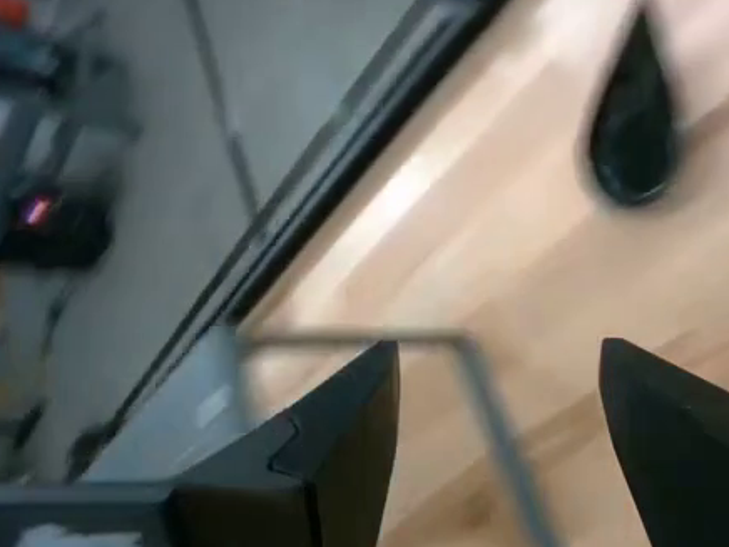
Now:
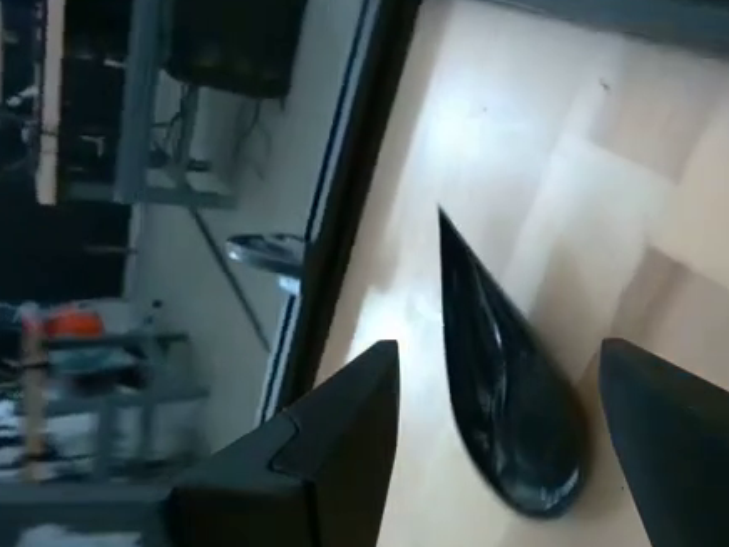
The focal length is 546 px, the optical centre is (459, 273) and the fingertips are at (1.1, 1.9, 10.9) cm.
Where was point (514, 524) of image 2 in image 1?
[594, 217]
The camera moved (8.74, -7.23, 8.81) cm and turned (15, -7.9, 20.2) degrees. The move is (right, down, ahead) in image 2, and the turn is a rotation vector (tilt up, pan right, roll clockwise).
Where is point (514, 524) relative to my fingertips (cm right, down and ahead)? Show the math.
Match in image 1: (594, 217)
Lens distortion: small
Without the rotation = (594, 217) rotated by (-15, 7.9, -20.2) degrees = (672, 300)
Parallax in y = 300 - 524 = -224 px
Pixels from centre = 300 - 273 = 27 px
Depth = (focal length · move down - pixels from centre · move ahead) / parallax = (546 · (-7.23) - 27 · 8.81) / (-224) = (-3947.58 - 237.87) / (-224) = -4185.45 / (-224) = 18.7 cm
Right of the camera = (x - centre x) · depth / focal length = (514 - 459) · 18.7 / 546 = 1.9 cm
Down from the camera = (y - centre y) · depth / focal length = (524 - 273) · 18.7 / 546 = 8.6 cm
Offset = (right, down, depth) - fingertips = (1.9, 8.6, 18.7) - (1.1, 1.9, 10.9) = (0.8, 6.7, 7.8) cm
If I closed now, would that point be between the fingertips? no
